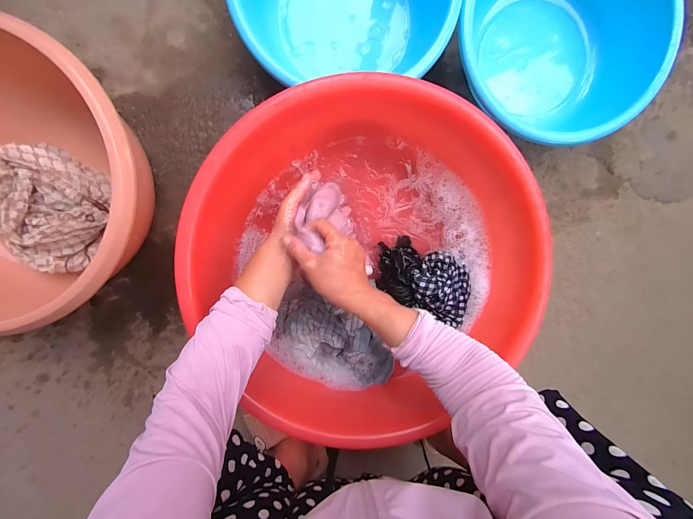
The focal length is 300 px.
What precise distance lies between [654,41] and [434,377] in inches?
25.05

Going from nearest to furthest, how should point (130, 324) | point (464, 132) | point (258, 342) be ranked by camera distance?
1. point (258, 342)
2. point (464, 132)
3. point (130, 324)

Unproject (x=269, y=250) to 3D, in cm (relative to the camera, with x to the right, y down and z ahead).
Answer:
(-10.9, -1.3, 42.3)

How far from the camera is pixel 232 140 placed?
0.387 m

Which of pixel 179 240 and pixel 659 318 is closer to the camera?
pixel 179 240

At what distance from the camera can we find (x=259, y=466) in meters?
0.407

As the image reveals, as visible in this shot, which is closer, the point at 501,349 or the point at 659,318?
the point at 501,349

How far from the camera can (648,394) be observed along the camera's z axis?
0.691 metres

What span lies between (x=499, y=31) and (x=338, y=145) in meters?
0.371

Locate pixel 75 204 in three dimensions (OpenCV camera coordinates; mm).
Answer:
(-477, -97, 525)

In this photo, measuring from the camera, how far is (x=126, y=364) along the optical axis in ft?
1.964

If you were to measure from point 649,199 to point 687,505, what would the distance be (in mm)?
587

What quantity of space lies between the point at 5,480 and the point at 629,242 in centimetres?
140.0

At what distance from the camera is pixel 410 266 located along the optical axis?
0.533m

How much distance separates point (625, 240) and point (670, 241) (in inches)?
3.82

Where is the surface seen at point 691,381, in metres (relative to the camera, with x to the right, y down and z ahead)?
(0.804, 0.284, 0.694)

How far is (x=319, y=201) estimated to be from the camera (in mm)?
433

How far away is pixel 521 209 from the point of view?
455 mm

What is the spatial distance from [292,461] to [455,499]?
343 millimetres

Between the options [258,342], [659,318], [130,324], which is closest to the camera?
[258,342]

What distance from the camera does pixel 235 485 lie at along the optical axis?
13.60 inches

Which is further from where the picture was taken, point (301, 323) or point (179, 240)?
point (301, 323)

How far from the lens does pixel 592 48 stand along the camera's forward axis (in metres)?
0.540
